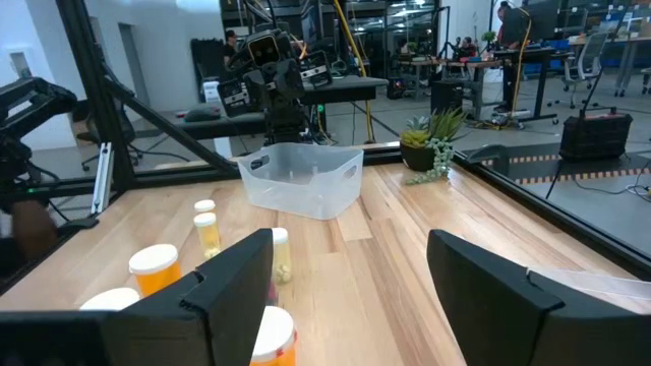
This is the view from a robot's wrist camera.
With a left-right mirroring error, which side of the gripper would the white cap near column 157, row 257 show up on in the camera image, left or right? right
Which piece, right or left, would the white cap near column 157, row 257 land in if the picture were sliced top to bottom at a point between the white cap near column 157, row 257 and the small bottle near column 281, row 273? left
